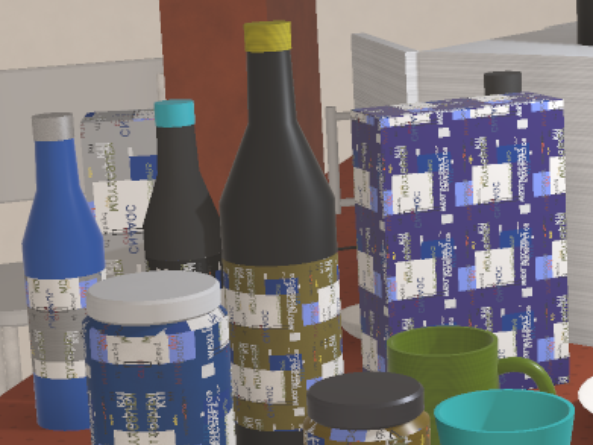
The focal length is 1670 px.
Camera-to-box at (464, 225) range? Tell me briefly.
The camera depth at the box at (464, 225) is 4.0 ft.
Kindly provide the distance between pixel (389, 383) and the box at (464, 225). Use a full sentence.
The estimated distance from the box at (464, 225) to pixel (389, 383) is 0.9 ft.
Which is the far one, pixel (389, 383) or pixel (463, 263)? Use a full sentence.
Of pixel (389, 383) and pixel (463, 263), the one sitting further away is pixel (463, 263).
